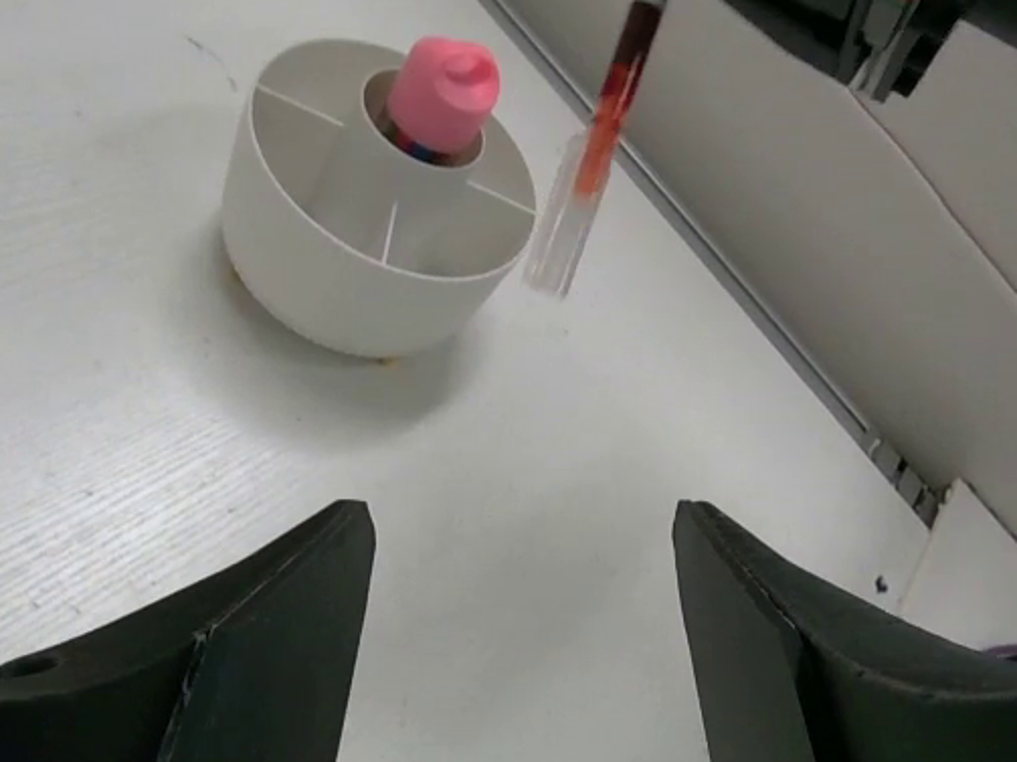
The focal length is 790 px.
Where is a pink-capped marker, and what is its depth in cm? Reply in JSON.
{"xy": [445, 93], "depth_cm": 33.3}
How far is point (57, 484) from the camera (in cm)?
32.6
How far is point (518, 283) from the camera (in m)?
0.520
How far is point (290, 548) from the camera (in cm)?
11.5
